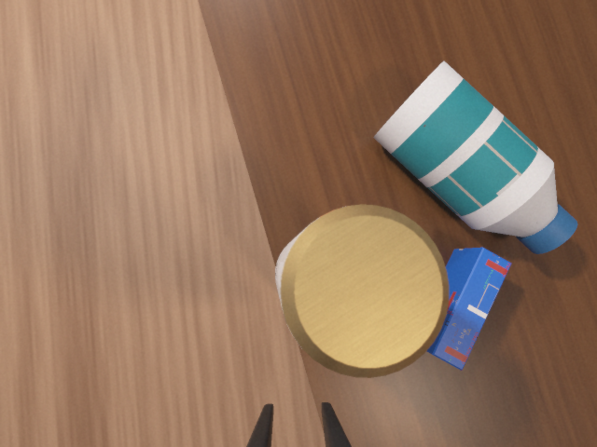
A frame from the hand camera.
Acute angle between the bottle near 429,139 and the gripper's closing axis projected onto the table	44°
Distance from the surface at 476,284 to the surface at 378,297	13.1 cm
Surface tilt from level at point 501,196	36°
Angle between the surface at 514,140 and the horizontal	20°
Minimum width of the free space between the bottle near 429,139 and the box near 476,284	1.1 cm
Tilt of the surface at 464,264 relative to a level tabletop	90°
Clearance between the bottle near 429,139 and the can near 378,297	5.9 cm
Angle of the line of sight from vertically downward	7°
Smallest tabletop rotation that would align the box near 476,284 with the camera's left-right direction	61°
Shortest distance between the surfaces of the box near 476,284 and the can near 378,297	4.8 cm
